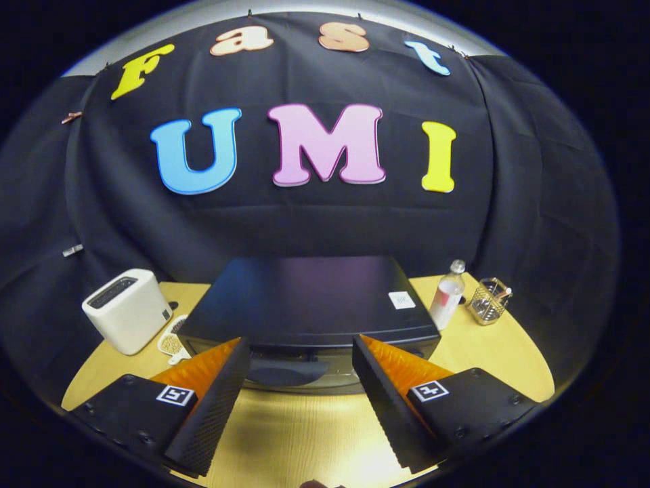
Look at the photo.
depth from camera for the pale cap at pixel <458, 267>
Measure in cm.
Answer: About 39 centimetres.
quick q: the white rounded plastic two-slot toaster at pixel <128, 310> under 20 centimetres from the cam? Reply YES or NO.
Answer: NO.
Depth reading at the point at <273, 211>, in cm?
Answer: About 71 centimetres.
